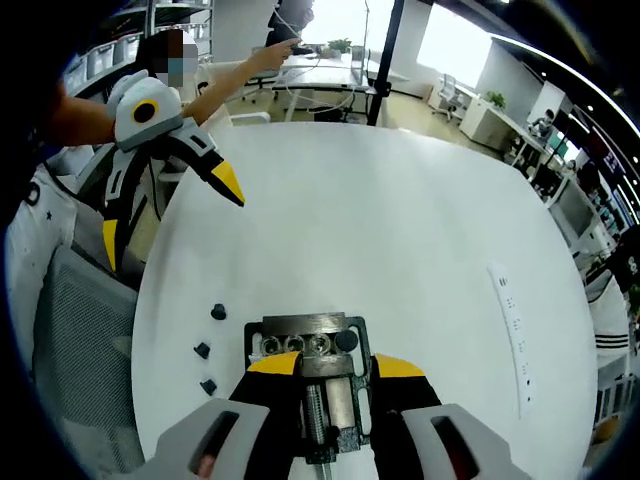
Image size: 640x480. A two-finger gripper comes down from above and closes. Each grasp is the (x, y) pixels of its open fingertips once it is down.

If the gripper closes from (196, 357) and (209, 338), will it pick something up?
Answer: Yes

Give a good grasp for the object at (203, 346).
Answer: [[192, 364], [216, 334]]

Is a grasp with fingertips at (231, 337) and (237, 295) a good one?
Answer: No

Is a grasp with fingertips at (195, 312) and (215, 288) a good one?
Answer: No

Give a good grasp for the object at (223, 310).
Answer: [[210, 326], [229, 299]]

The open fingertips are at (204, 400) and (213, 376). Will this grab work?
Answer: No

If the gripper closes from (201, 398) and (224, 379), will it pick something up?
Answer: Yes

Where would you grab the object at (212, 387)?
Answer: [[200, 393], [223, 380]]

